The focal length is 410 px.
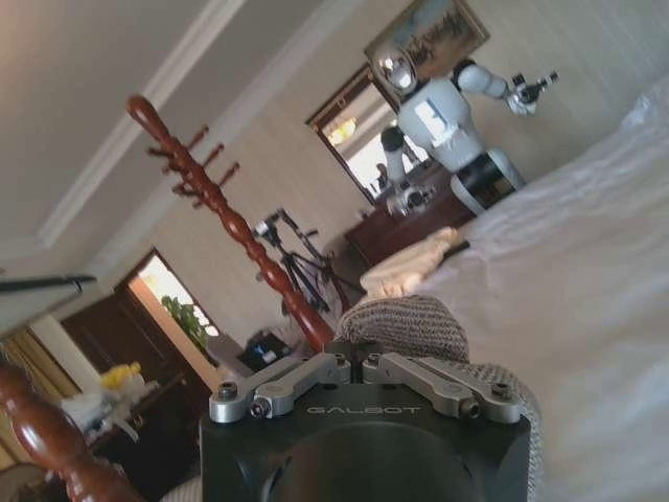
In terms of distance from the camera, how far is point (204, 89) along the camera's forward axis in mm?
3275

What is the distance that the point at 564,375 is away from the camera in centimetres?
49.6

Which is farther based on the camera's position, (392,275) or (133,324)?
(133,324)

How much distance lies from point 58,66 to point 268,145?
1.91 metres

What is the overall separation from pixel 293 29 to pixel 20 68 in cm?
205.6

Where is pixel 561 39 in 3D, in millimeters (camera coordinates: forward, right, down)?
(2965, 1696, -1573)

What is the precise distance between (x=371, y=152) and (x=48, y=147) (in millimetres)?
2440

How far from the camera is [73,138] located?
289.8 centimetres

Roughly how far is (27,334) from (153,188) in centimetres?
227.4

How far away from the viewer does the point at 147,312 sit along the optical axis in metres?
5.15

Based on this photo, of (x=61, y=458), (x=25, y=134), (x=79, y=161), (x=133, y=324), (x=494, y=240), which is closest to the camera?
(x=61, y=458)

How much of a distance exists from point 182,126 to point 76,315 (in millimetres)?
2593

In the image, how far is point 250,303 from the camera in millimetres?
4505

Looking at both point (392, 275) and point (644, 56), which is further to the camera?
point (644, 56)

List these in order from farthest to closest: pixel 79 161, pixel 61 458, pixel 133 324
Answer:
1. pixel 133 324
2. pixel 79 161
3. pixel 61 458

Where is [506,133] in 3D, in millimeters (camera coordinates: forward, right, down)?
(3258, 1412, -967)

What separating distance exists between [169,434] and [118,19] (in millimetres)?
3170

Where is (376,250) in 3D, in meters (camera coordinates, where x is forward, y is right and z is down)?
(3.436, 0.394, -0.032)

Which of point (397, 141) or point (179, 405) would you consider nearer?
point (397, 141)

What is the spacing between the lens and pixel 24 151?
266.1 centimetres

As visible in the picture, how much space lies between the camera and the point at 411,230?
10.797 ft

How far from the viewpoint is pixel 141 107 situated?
149.0 centimetres

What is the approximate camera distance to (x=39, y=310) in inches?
176.54
